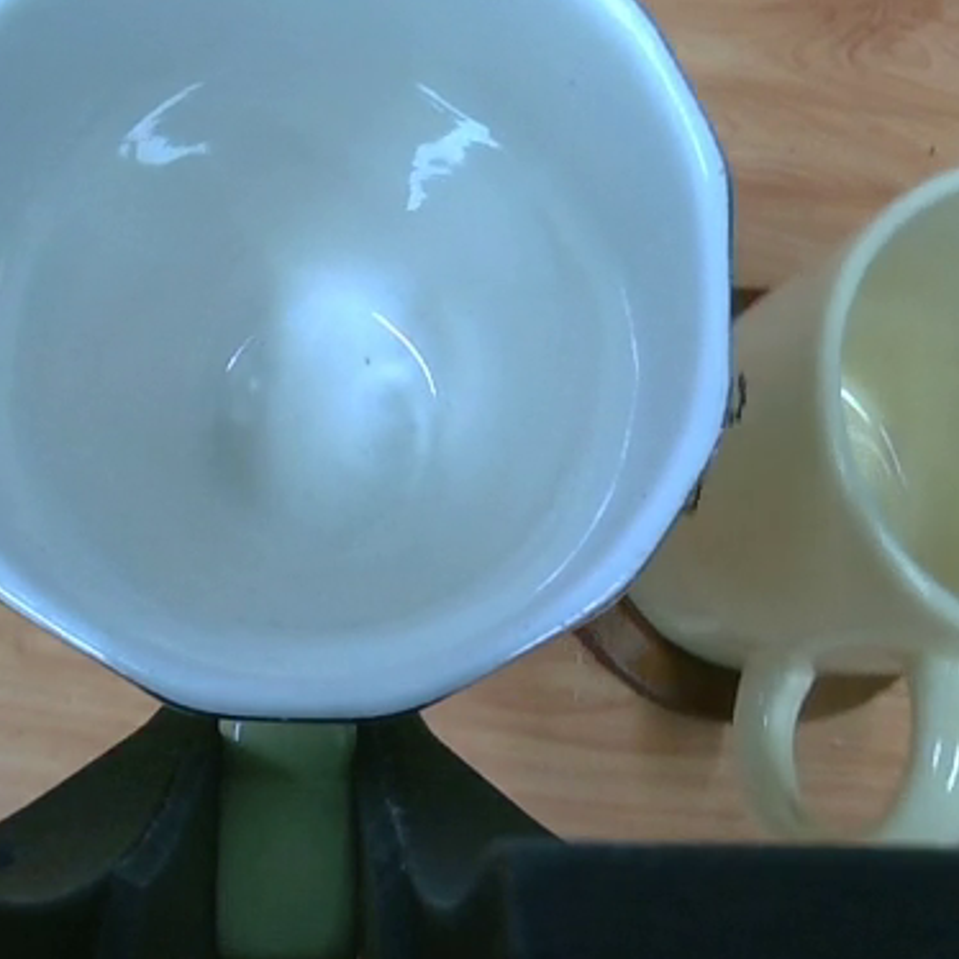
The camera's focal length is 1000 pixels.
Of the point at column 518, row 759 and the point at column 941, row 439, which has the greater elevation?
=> the point at column 941, row 439
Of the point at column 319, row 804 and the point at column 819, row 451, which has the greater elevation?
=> the point at column 319, row 804
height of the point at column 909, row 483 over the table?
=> 2.4 centimeters
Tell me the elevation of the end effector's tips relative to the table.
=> 8.8 centimeters
